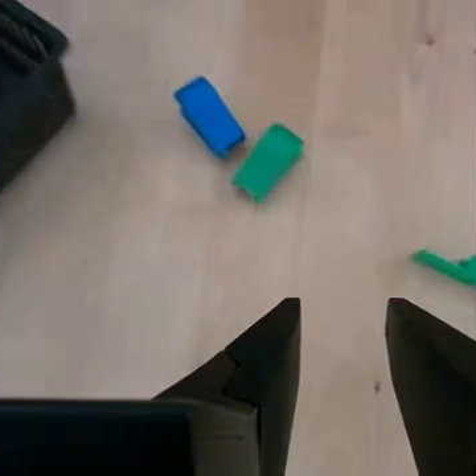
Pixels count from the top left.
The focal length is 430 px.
What is the longest measurement of the small blue block seen at <206, 113> (cm)? No need to be exact. Number only. -> 4
How wide should I open the fingers to get around the small blue block seen at <206, 113> (cm)? No need to be exact. Number only. -> 2
